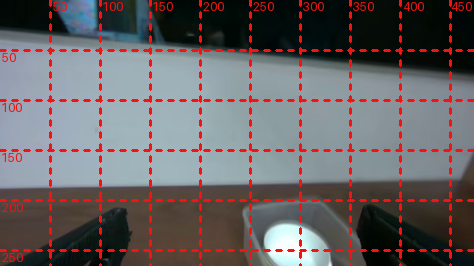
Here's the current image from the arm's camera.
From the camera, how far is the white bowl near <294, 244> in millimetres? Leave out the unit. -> 470
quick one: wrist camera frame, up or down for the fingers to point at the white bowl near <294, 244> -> down
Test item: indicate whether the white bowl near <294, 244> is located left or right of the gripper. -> right
